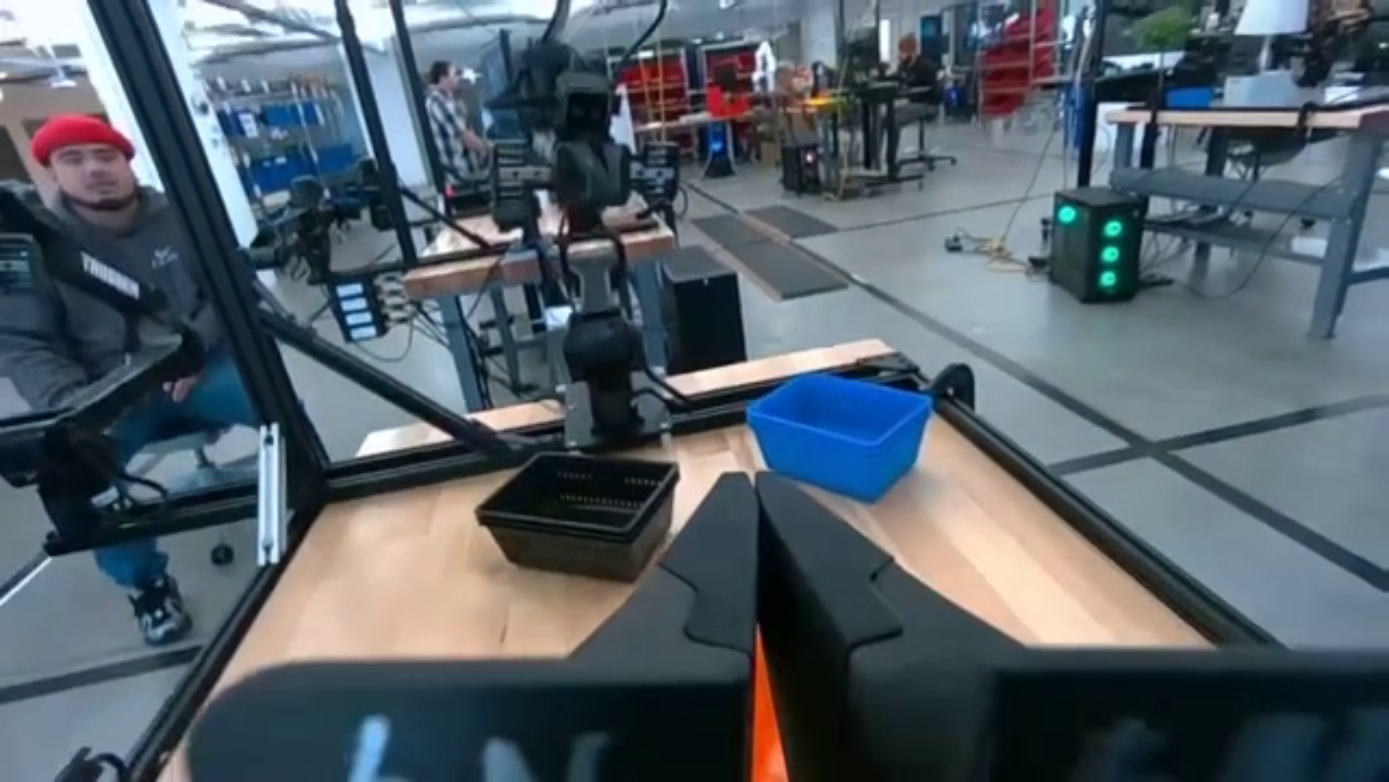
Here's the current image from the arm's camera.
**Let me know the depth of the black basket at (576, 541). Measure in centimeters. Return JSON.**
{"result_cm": 59.5}

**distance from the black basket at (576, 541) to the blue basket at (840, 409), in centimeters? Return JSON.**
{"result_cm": 33.2}

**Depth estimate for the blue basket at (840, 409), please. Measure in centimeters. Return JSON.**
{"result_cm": 76.8}

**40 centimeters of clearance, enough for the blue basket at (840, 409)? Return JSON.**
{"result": true}

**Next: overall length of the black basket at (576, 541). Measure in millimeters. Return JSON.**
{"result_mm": 170}

